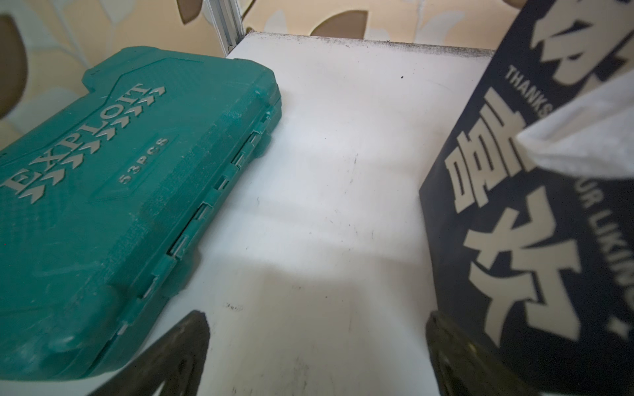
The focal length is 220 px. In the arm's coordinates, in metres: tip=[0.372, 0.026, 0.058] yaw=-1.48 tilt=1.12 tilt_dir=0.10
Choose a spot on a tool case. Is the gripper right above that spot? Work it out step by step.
Tool case: at (137, 188)
Spot straight below the gripper: (317, 338)
Offset right in the picture ≈ -0.106 m
Offset up in the picture ≈ 0.066 m
Picture right, in the arm's axes = (cos(yaw), sin(yaw)) = (cos(-1.48), sin(-1.48)) = (0.091, -0.996)
Picture up, in the arm's axes = (-sin(yaw), cos(yaw)) = (0.996, 0.091)
Move = offset right × picture right + offset up × picture up = -0.106 × (0.091, -0.996) + 0.066 × (0.996, 0.091) = (0.056, 0.112) m
Target = tip + move = (0.372, 0.026) + (0.056, 0.112) = (0.428, 0.138) m
Distance to move = √(0.056² + 0.112²) = 0.125 m
Lined up (within 0.02 m)? 0.125 ≥ 0.02, so no
